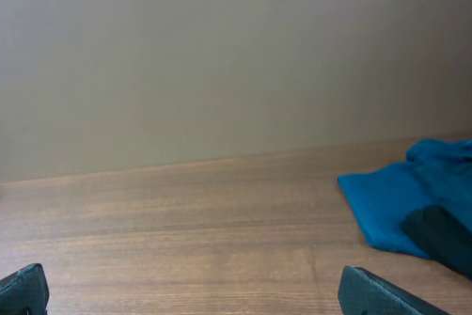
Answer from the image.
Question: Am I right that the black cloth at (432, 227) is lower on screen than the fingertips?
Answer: No.

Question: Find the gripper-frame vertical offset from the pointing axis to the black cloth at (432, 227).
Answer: It's 128 millimetres down.

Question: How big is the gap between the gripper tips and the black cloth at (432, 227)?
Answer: Estimated at 354 millimetres.

